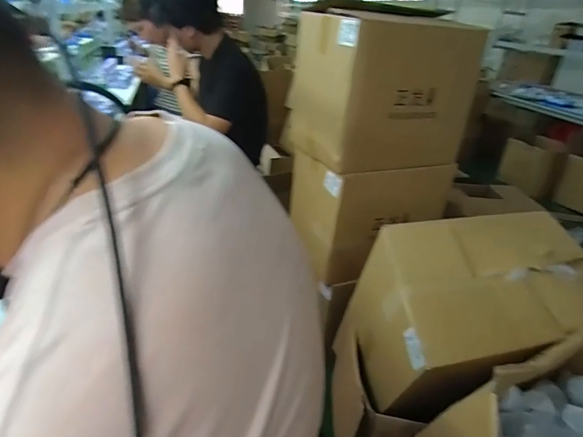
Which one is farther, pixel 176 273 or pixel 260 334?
pixel 260 334

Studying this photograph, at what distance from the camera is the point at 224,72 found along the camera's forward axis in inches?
61.28

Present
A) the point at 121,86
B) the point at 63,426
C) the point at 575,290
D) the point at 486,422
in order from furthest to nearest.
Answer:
the point at 121,86
the point at 575,290
the point at 486,422
the point at 63,426

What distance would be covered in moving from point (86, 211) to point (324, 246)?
109.9cm

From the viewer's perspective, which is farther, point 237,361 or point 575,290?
point 575,290

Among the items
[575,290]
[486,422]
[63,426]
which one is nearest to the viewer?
[63,426]

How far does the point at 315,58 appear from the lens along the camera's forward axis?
121.3 cm

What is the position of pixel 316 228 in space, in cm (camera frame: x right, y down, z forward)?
(8.7, 3.5, 136.3)

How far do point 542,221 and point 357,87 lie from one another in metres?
0.619

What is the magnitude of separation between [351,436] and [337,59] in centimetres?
103.3

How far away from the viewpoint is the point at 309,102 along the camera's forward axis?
1.303m

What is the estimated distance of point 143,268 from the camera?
0.246 meters

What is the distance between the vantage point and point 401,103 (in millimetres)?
1179

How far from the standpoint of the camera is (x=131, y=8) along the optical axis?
1.985m

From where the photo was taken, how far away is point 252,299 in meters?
0.290

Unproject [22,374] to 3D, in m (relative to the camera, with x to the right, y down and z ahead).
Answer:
(-0.144, 0.084, 0.211)

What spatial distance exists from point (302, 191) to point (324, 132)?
280 mm

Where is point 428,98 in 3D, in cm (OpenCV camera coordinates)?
(42.2, -37.1, 119.4)

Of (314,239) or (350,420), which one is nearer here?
(350,420)

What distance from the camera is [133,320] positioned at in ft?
0.753

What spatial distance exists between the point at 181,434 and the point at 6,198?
0.193m

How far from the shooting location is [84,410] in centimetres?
20.9

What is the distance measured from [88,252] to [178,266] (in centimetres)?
5.5
